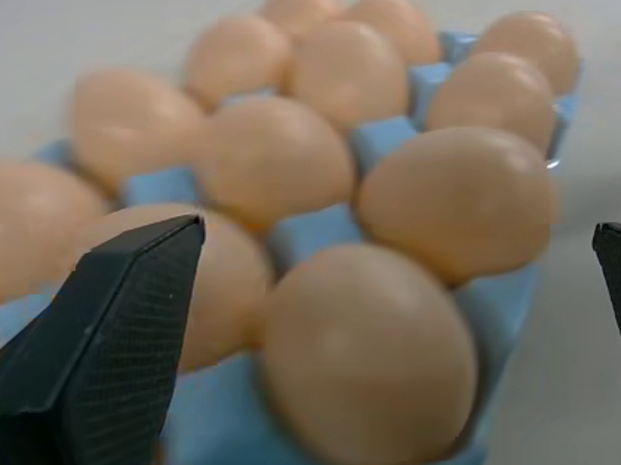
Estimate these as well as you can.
How much jaw opening does the egg require?
A: 3.4 inches B: 15.3 inches C: 7.2 inches D: 1.6 inches
D
